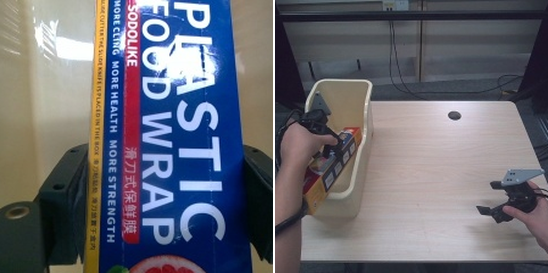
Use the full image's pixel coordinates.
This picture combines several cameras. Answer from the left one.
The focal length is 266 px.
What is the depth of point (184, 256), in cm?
8.2
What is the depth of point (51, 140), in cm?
24.0
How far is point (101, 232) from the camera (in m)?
0.082
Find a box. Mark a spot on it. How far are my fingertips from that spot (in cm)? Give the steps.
Where the fingertips would meet: at (157, 163), depth ≈ 11.4 cm
Box: at (169, 151), depth ≈ 8.9 cm
Ahead = object depth - fingertip depth = 8.9 - 11.4 = -2.5 cm
Right of the fingertips ≈ 0.2 cm
Down from the fingertips ≈ -0.6 cm
Distance = sqrt(ahead^2 + right^2 + down^2) = sqrt((-2.5)^2 + 0.2^2 + (-0.6)^2) = 2.6 cm
